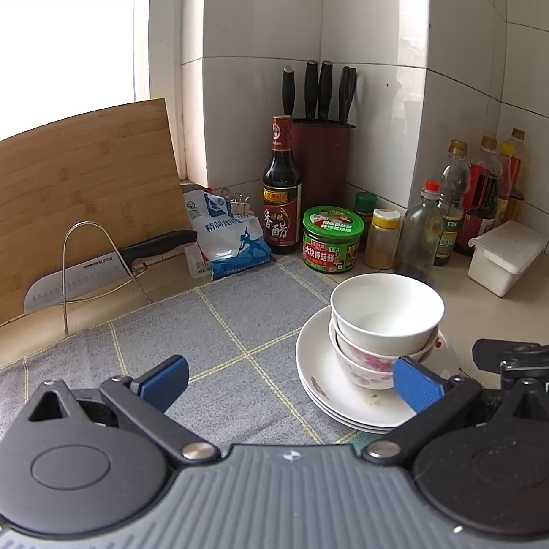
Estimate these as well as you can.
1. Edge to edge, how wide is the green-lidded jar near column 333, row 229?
0.091m
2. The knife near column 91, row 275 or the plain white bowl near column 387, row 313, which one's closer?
the plain white bowl
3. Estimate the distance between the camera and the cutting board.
0.374m
